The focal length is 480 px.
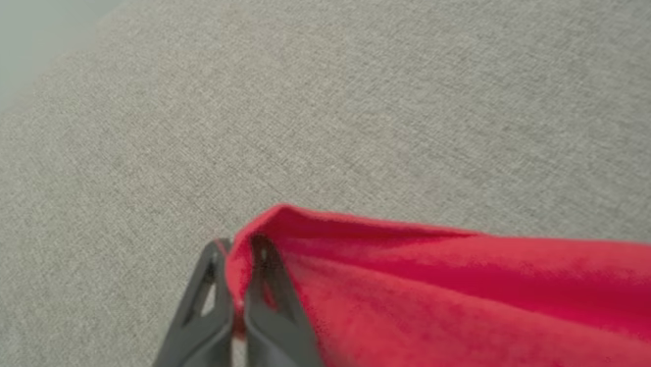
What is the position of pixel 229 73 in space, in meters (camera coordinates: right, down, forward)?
(-0.054, -0.062, 0.272)

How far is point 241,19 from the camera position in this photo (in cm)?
30.6

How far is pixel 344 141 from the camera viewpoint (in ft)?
0.725

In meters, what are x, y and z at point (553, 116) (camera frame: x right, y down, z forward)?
(0.085, -0.025, 0.208)

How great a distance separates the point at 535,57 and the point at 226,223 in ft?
0.488

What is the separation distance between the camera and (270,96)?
251 millimetres

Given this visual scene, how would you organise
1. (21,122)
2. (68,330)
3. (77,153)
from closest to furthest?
1. (68,330)
2. (77,153)
3. (21,122)

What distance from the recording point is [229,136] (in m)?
0.240

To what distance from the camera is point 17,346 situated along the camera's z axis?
204 millimetres

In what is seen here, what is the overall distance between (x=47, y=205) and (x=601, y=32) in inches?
11.00

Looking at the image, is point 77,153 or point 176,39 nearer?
point 77,153

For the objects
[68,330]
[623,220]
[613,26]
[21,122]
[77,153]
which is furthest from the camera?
[21,122]

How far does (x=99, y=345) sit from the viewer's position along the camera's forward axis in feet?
0.626

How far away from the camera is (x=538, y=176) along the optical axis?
193 millimetres

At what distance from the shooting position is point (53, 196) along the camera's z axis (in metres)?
0.251

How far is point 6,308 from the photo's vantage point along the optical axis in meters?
0.218

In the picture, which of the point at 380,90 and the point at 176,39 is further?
the point at 176,39

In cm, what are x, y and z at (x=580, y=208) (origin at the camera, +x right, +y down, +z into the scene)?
(8.4, 0.9, 18.2)

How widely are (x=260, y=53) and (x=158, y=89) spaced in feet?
0.212

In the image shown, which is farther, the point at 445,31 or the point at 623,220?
the point at 445,31

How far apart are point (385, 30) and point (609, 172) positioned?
12.3cm

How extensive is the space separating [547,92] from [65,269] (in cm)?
22.8

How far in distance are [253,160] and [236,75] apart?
0.067 meters
